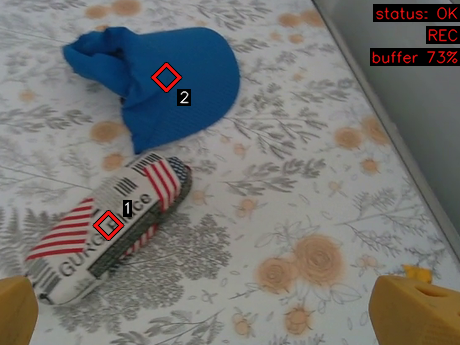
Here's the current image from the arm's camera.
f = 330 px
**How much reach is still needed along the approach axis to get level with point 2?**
26.8 cm

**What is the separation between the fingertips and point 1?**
18.5 cm

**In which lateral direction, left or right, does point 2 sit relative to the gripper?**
Left

